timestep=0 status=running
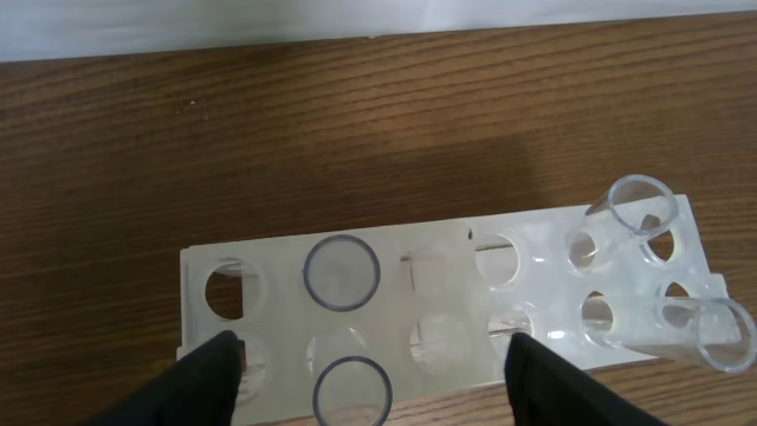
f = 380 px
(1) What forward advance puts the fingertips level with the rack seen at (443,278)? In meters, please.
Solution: 0.033 m
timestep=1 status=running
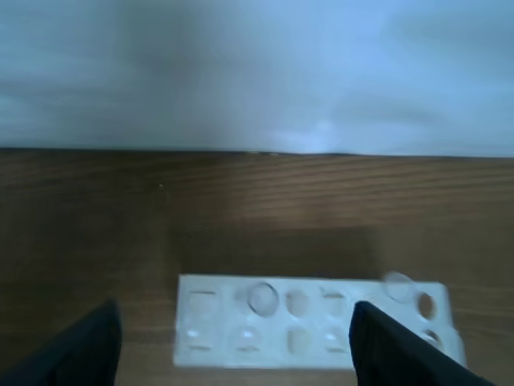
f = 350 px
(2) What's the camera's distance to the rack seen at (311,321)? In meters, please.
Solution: 0.216 m
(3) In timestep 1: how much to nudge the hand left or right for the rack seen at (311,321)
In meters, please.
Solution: 0.042 m right
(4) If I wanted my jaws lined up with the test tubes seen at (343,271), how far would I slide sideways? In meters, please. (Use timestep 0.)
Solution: 0.011 m left
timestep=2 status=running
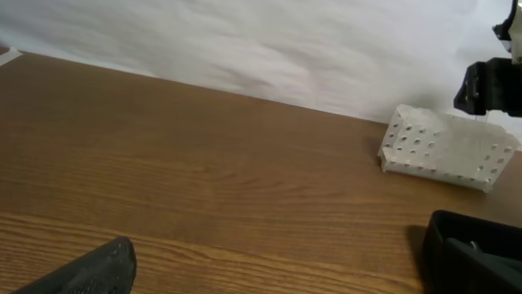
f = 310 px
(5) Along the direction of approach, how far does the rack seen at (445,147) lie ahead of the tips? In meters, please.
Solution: 0.352 m
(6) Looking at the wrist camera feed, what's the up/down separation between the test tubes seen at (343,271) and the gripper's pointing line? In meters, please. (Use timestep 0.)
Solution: 0.004 m up
